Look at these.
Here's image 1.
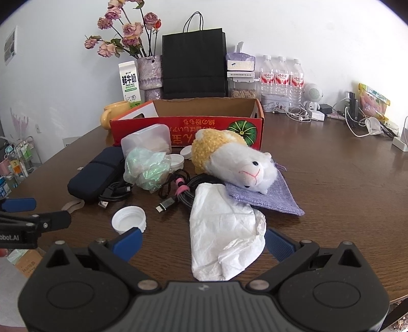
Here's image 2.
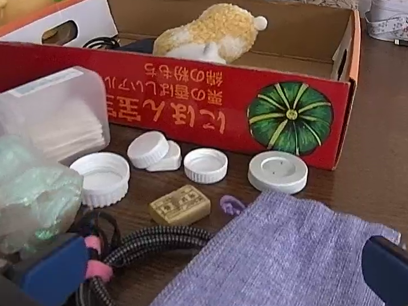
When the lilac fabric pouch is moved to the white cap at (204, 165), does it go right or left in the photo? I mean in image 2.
left
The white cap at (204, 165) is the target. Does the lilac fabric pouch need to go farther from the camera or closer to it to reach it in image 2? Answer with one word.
farther
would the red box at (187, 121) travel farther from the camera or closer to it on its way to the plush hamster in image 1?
closer
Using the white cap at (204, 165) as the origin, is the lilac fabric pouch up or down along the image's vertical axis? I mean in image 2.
down
